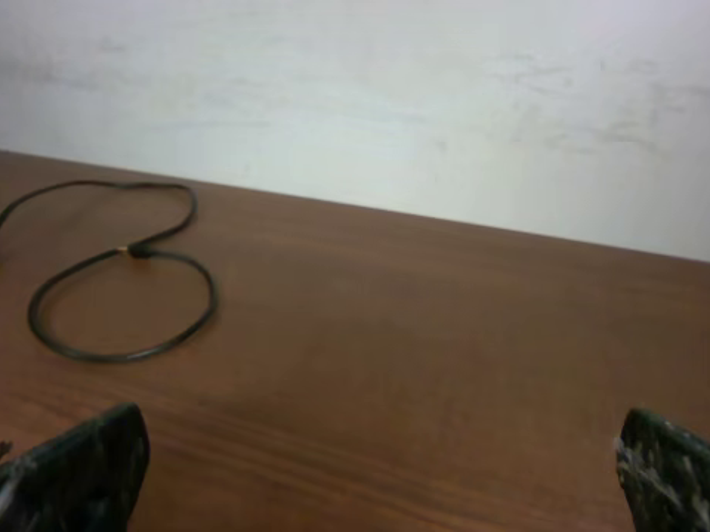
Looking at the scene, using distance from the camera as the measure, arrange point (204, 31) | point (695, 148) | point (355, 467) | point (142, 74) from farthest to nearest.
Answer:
point (142, 74) → point (204, 31) → point (695, 148) → point (355, 467)

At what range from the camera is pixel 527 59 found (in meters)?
0.519

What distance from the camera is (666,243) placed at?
0.561 meters

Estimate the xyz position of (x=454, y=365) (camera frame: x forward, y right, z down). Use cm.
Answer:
(38.1, 8.1, 8.0)

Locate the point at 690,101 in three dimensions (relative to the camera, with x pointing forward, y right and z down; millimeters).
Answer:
(489, 360, -177)

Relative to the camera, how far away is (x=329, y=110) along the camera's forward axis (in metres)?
0.612

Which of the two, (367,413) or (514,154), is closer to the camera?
(367,413)

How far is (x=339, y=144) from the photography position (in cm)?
62.8

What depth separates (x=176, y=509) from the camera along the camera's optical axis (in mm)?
269

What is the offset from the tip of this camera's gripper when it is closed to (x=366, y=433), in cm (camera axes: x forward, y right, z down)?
(22.3, 0.2, 7.7)

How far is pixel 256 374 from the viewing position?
36.6 centimetres

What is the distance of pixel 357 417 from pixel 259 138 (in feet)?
1.469

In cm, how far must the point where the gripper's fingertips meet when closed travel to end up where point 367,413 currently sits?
25.0

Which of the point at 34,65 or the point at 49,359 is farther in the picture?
the point at 34,65

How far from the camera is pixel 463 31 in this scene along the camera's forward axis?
0.526 m

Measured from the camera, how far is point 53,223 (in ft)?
1.888

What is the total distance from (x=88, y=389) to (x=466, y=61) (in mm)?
489

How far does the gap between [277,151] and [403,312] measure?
32.9 centimetres

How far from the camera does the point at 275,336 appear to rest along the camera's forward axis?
407mm

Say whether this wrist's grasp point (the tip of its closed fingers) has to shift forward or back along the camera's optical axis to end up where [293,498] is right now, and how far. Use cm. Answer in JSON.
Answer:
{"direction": "forward", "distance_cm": 18.2}

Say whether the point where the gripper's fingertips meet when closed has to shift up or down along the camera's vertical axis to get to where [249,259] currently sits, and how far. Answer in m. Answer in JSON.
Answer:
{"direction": "up", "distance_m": 0.041}

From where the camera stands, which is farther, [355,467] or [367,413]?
[367,413]

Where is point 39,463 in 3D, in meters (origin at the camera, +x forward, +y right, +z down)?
(0.072, -0.045, 0.029)

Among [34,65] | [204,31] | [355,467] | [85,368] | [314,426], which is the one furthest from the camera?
[34,65]

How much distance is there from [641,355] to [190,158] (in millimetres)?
617

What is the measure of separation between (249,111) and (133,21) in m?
0.186

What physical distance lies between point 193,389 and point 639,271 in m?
0.485
